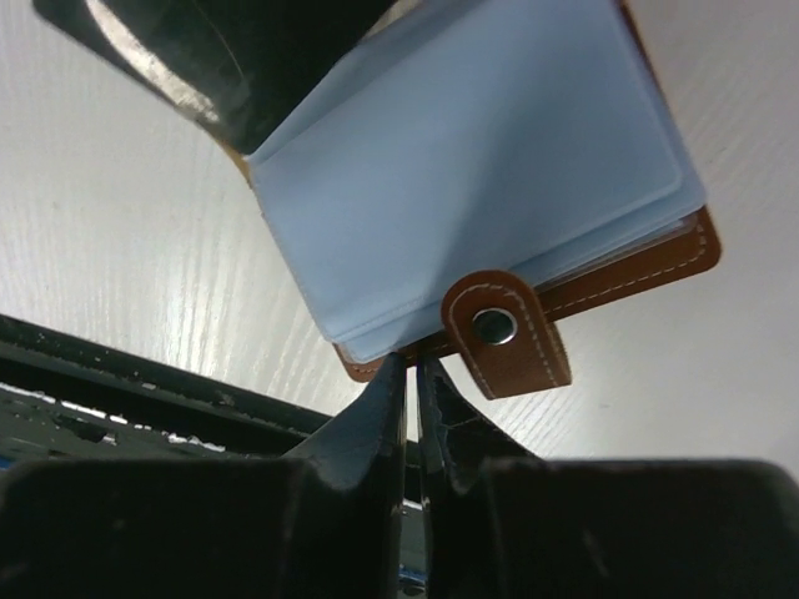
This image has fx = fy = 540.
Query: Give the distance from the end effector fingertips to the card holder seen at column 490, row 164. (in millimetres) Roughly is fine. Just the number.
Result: 60
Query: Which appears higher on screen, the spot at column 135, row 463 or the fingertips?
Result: the fingertips
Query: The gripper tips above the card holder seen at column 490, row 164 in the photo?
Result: no
